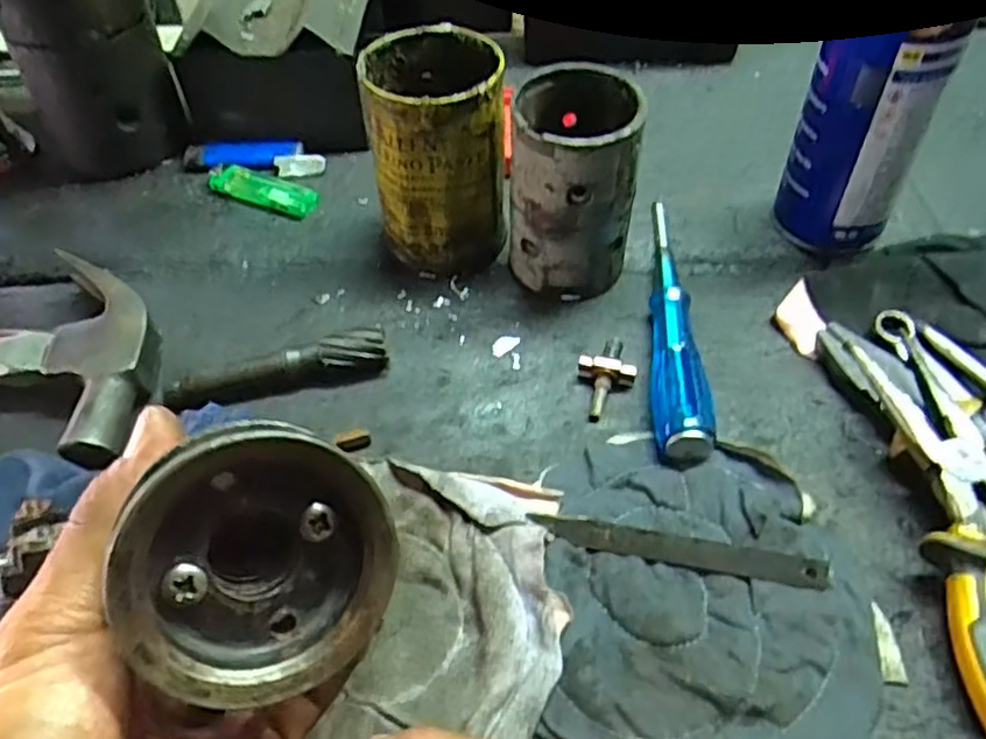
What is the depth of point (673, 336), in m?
0.399
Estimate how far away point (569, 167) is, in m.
0.378
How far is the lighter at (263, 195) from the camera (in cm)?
49.7
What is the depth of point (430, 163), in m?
0.391
